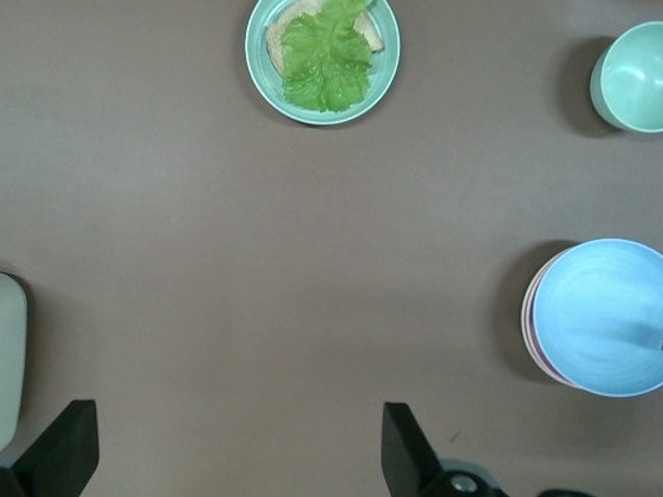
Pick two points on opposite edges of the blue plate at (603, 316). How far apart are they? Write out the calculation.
Physical size ≈ 20.4 cm
Opposite edges: (593, 240), (593, 393)
Size in pixels = 393 − 240 = 153 px
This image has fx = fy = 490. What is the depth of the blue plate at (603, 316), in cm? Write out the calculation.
Depth = focal length × physical size ÷ size in pixels = 490 × 20.4 ÷ 153 = 65.3 cm
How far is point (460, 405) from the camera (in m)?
0.675
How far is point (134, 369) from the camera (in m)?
0.660
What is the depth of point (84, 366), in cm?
65.8
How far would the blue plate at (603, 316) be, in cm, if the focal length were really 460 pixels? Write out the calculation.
Depth = focal length × physical size ÷ size in pixels = 460 × 20.4 ÷ 153 = 61.3 cm
